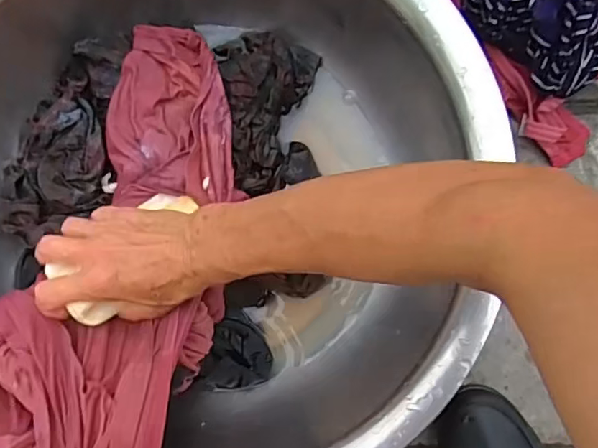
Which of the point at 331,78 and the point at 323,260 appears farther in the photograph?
the point at 331,78

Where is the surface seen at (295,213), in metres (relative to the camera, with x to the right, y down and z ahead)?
(-0.003, -0.005, 0.293)

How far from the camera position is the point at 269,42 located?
18.14 inches

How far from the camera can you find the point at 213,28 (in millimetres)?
480

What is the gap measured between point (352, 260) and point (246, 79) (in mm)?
226

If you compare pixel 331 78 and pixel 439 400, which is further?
pixel 331 78

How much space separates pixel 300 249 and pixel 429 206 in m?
0.075

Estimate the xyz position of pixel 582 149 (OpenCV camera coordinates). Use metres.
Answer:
(0.247, -0.063, 0.500)

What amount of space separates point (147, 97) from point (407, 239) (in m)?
0.261

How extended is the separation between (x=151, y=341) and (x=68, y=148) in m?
0.175

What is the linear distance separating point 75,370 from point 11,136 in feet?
0.684

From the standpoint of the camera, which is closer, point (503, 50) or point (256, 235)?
point (256, 235)

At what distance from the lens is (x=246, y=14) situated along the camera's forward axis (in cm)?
48.9

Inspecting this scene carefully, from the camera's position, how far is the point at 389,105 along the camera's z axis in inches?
17.86

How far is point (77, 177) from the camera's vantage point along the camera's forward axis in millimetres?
440

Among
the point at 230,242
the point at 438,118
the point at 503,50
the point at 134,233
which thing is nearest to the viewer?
the point at 230,242

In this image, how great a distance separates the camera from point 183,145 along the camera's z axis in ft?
1.385

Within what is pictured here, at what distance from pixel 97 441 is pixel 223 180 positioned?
209 millimetres

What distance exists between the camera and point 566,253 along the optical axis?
0.649 feet

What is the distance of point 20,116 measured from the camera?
1.481ft

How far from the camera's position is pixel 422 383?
1.190ft

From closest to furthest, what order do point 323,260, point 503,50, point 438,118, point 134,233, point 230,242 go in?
point 323,260 < point 230,242 < point 134,233 < point 438,118 < point 503,50

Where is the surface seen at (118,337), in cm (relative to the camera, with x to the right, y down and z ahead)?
(-13.4, 8.5, 39.4)
